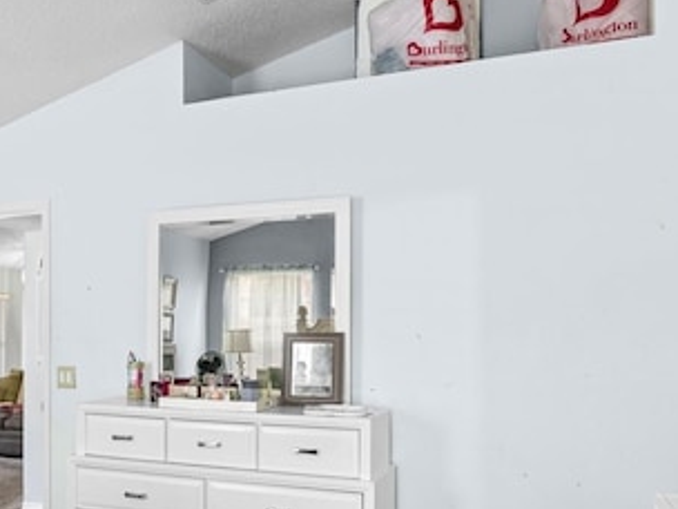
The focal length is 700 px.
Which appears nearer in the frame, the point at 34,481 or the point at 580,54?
the point at 580,54

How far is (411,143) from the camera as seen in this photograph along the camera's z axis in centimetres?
306

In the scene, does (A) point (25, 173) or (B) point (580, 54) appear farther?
(A) point (25, 173)

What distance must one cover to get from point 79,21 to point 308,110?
1083 millimetres

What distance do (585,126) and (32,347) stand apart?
366 cm

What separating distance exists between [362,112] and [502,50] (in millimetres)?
908

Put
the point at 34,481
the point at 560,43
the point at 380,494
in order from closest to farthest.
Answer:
the point at 380,494 < the point at 560,43 < the point at 34,481

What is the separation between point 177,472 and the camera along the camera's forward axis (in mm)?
2723

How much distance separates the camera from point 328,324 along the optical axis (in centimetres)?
303

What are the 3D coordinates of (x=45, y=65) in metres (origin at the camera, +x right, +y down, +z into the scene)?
(-1.41, -0.90, 3.25)

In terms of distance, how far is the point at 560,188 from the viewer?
2.89 m

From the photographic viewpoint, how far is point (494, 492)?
9.28 feet

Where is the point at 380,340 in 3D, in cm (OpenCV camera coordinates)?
(16, 37, 301)

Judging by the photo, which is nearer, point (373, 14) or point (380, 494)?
point (380, 494)

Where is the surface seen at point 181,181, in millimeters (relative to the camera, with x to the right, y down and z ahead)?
(-773, -348, 3346)

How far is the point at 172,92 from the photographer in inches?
134

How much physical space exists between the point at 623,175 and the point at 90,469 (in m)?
2.43

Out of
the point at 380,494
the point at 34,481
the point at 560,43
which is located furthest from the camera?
the point at 34,481

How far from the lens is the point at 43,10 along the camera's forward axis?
9.38ft

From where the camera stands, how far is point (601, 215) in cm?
284

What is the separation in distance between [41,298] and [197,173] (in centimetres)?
114

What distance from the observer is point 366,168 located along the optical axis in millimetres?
3106

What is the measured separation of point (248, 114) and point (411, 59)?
0.75 metres
